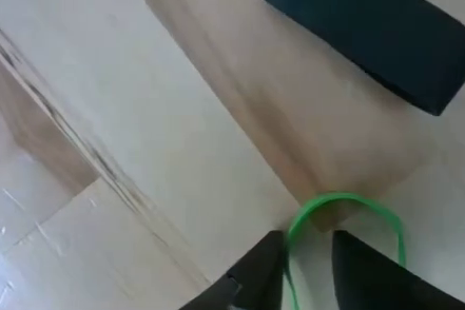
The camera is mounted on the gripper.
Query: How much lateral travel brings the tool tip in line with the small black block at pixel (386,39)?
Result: right by 1.4 cm
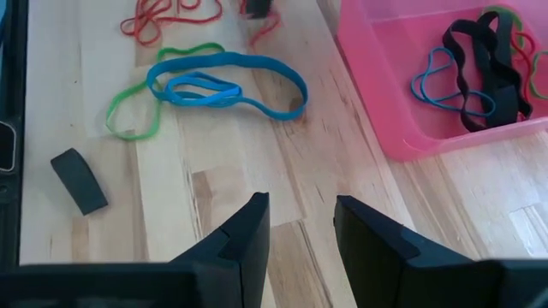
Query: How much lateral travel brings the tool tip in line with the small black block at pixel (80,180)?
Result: left by 16.9 cm
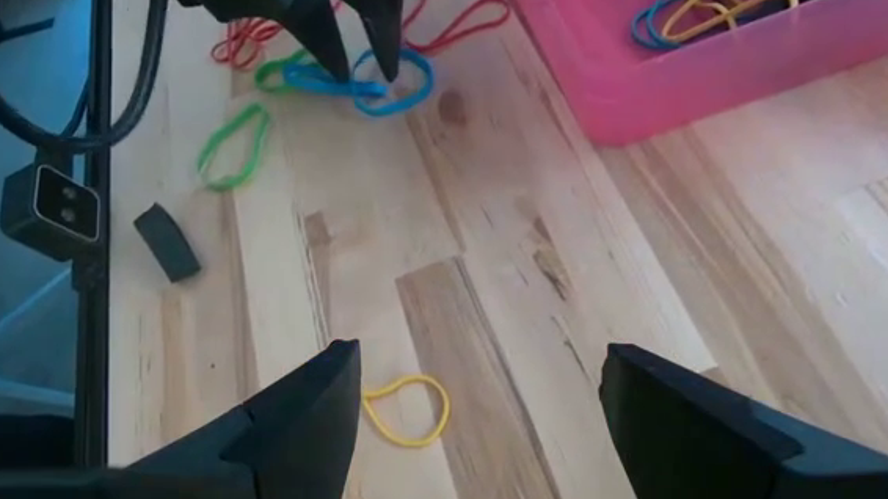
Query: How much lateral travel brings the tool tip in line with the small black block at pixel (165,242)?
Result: left by 17.9 cm
